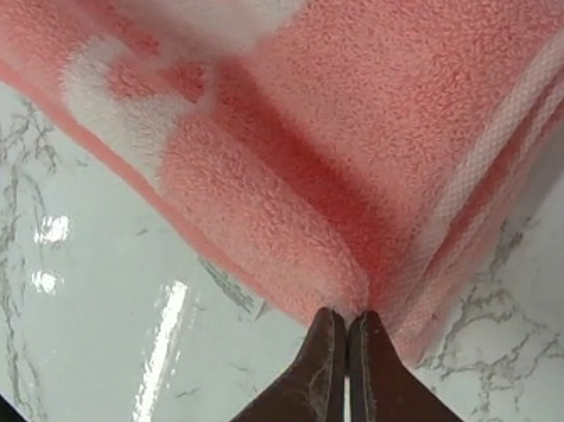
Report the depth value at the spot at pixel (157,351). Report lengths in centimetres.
I'd estimate 25.1 cm.
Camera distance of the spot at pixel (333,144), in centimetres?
It's about 16.2 cm away.
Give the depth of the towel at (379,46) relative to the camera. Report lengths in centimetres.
Estimated at 15.2 cm.
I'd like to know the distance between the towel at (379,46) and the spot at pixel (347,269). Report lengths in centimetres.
~5.2 cm
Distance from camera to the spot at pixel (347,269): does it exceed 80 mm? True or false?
true
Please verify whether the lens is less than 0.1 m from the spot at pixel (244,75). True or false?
false
